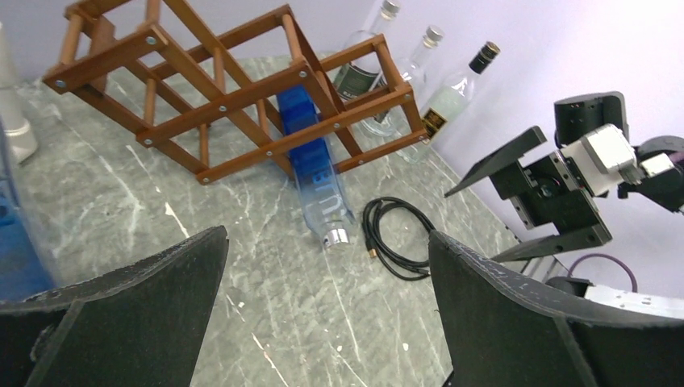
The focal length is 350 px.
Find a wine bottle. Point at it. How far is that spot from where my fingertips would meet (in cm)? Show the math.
Where the fingertips would meet: at (326, 236), depth ≈ 14.9 cm
Wine bottle: at (449, 100), depth ≈ 65.8 cm
Ahead = object depth − fingertip depth = 65.8 − 14.9 = 50.9 cm
Right of the fingertips ≈ 21.2 cm
Down from the fingertips ≈ -19.8 cm
Distance = √(ahead² + right² + down²) = √(50.9² + 21.2² + (-19.8)²) = 58.6 cm
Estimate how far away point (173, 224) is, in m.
0.466
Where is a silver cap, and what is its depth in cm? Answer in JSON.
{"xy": [335, 237], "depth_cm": 46.3}
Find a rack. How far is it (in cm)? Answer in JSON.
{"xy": [77, 76], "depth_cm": 33.7}
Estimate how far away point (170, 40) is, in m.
0.339
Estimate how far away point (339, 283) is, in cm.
52.2
